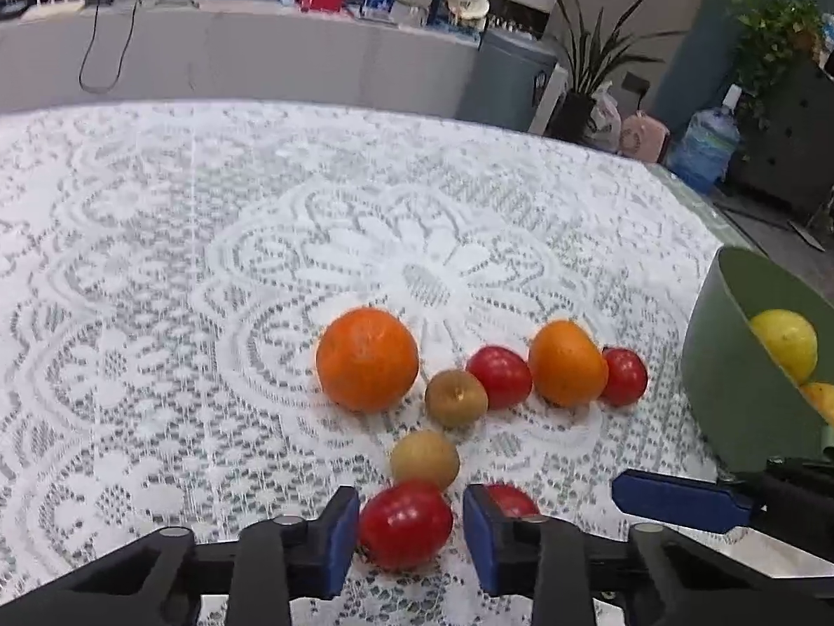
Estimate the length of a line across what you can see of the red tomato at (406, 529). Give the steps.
Real size ≈ 3.0 cm
Opposite edges: (386, 489), (424, 564)
Apparent size = √((424 - 386)² + (564 - 489)²) = 84 px
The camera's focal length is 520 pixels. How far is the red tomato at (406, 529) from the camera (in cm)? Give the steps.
Distance = focal length × real size / apparent size = 520 × 3.0 / 84 = 18.6 cm
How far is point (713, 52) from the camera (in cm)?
194.7
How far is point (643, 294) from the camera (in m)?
0.386
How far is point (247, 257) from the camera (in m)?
0.284
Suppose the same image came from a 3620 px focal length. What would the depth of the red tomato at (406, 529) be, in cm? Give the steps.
Distance = focal length × real size / apparent size = 3620 × 3.0 / 84 = 129.3 cm
